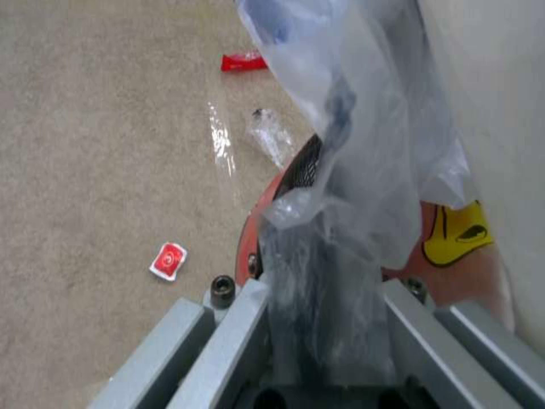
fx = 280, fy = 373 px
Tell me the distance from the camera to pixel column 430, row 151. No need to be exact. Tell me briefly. Maybe 12 cm.
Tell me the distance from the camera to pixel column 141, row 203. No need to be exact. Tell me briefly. Maybe 52 cm.
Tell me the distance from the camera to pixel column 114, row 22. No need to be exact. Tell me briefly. Maybe 66 cm.
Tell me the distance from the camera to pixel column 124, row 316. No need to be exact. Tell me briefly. Maybe 44 cm.
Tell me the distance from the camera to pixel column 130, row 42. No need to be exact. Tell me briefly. Maybe 65 cm.
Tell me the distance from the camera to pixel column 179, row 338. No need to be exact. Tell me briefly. Maybe 7 cm.
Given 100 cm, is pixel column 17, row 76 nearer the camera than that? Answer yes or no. yes
